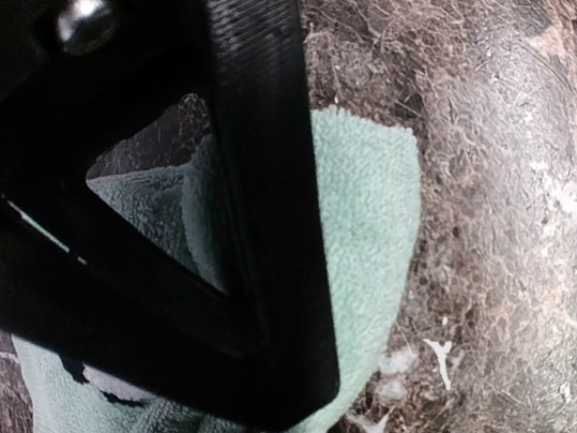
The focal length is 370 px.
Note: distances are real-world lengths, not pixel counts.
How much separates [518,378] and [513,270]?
34 millimetres

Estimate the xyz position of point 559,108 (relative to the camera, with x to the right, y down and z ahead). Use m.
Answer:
(0.085, -0.034, 0.091)

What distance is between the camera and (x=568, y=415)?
8.2 centimetres

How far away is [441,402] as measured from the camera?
9.5 cm

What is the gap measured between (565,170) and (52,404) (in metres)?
0.212

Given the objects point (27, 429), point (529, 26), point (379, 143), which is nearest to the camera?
point (379, 143)

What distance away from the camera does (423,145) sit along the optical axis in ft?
0.337

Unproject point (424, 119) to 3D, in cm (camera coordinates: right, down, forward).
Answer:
(4.1, -2.9, 10.3)

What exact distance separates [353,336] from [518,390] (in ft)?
0.225

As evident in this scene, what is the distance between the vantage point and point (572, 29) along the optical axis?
0.089 meters

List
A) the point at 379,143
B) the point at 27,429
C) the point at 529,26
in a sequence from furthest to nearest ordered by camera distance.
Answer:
the point at 27,429 → the point at 529,26 → the point at 379,143

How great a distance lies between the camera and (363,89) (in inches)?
4.29

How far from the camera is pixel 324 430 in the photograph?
72 mm

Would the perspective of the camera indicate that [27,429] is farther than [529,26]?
Yes

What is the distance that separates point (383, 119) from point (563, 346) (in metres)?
0.091

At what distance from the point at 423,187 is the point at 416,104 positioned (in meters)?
0.026

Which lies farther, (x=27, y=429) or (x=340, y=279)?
(x=27, y=429)

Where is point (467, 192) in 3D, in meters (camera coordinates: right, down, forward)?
(0.052, -0.007, 0.098)

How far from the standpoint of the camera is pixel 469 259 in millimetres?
97

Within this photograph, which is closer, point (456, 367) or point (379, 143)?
point (379, 143)

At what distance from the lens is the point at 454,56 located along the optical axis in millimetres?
101

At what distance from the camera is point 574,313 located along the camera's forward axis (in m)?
0.085

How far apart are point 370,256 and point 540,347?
2.85 inches
